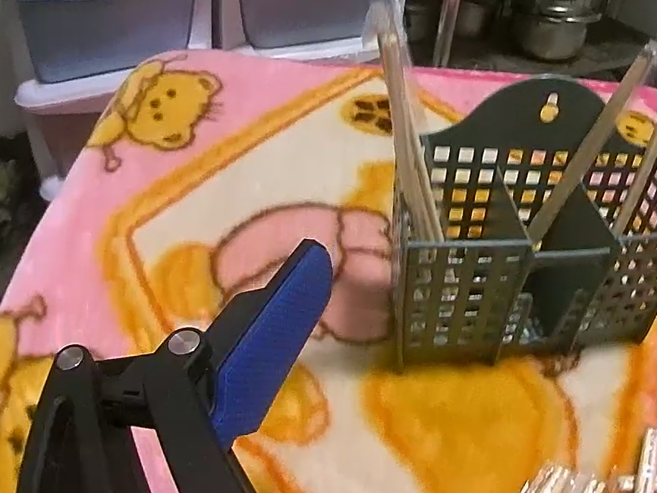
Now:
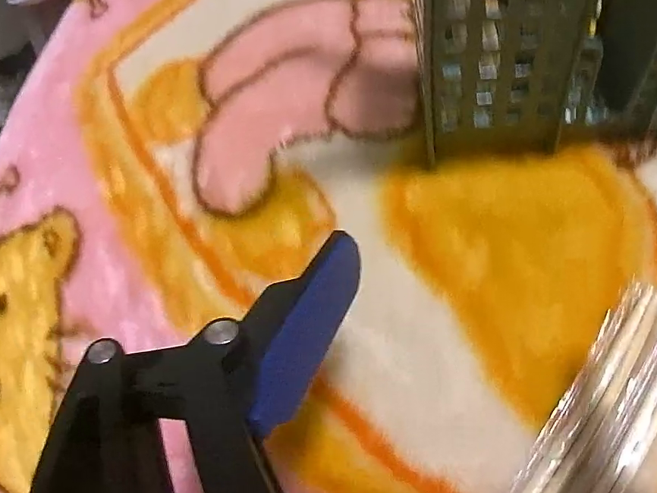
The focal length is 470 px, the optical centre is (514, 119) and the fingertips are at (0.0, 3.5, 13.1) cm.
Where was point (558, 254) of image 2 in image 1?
[493, 440]
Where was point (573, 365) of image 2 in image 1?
out of view
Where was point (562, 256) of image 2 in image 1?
[496, 441]
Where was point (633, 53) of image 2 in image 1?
[557, 297]
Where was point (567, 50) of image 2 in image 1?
[505, 302]
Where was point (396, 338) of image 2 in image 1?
[371, 490]
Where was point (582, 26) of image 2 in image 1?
[515, 288]
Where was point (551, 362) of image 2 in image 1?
out of view
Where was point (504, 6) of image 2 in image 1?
[458, 276]
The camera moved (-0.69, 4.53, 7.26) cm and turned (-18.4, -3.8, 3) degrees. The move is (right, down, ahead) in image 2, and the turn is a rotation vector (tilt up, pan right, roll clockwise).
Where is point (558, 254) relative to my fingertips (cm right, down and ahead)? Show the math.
Same point in image 1: (493, 440)
Lens distortion: too large to triangulate
Estimated depth ≈ 18.8 cm
Right of the camera ≈ 1.9 cm
Down from the camera ≈ 5.6 cm
Offset = (right, down, depth) - fingertips = (1.9, 5.6, 18.8) - (0.0, 3.5, 13.1) = (1.9, 2.1, 5.7) cm
Between the fingers? no
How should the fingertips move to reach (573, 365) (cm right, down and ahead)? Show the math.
Same point in image 1: out of view, so can't triangulate
Estimated depth ≈ 15.6 cm
Right of the camera ≈ 2.2 cm
Down from the camera ≈ 9.2 cm
Offset = (right, down, depth) - fingertips = (2.2, 9.2, 15.6) - (0.0, 3.5, 13.1) = (2.2, 5.7, 2.5) cm
Between the fingers? no
